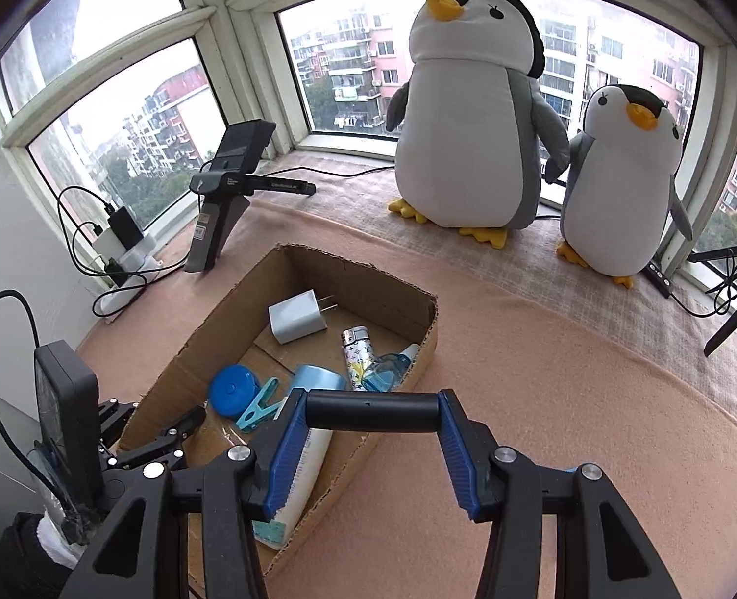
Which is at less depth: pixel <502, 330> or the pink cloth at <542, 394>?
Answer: The pink cloth at <542, 394> is nearer the lens.
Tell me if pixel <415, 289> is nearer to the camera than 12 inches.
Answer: Yes
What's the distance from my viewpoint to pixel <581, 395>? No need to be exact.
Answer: 8 inches, roughly.
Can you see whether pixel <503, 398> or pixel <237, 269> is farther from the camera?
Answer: I think pixel <237, 269>.
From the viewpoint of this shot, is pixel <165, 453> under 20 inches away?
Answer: Yes
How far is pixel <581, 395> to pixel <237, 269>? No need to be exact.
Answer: Around 16 inches, point to point.
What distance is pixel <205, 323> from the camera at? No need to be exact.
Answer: Roughly 9 inches from the viewpoint.
